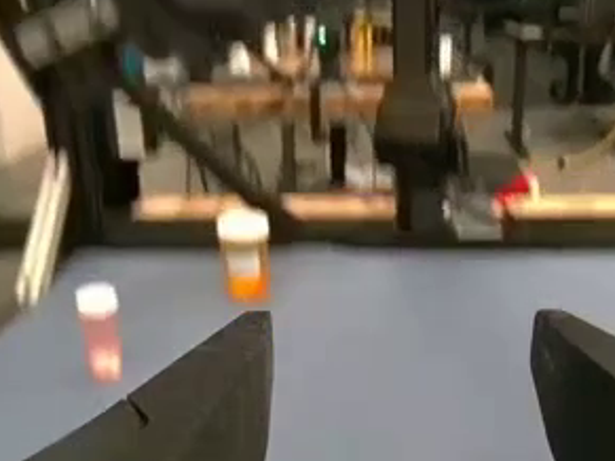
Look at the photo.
Tell me the distance from the camera to point <216, 206>. In m, please. No need to be exact. around 0.82 m
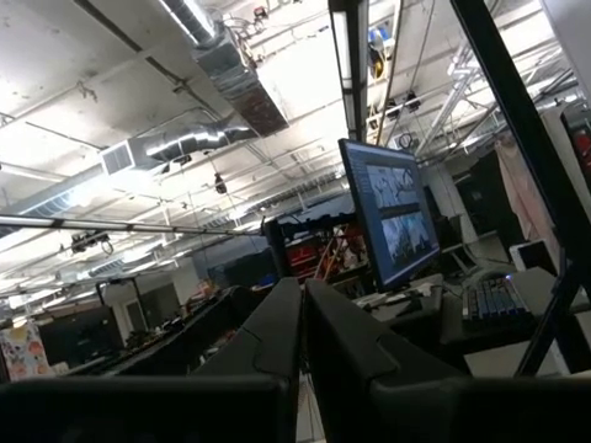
Tell me the distance from the camera to point <267, 164>. In m, please. No need to be exact. around 5.37 m
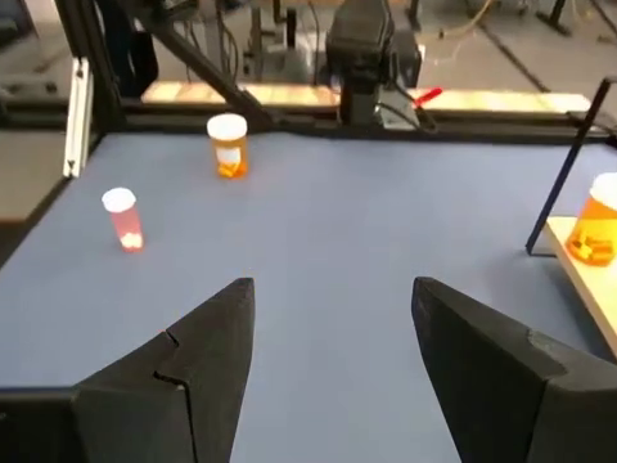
Tell me the distance from the camera to point <99, 269>. In m, please. No need to be exact. around 0.40 m
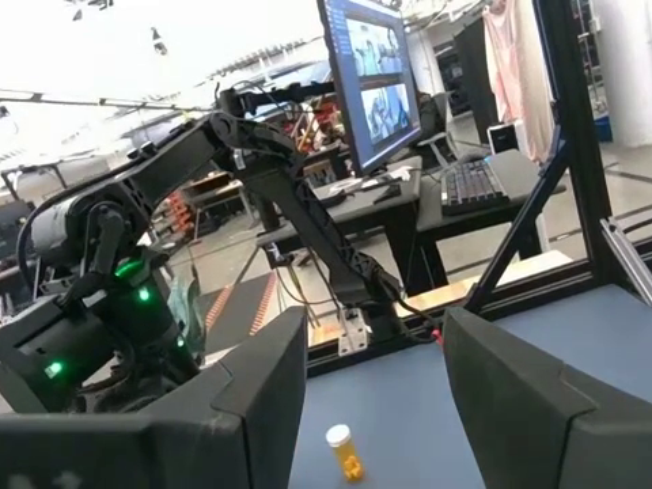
Tell me the distance from the camera to point <416, 194>. In m, please. No need to be exact. around 1.08 m
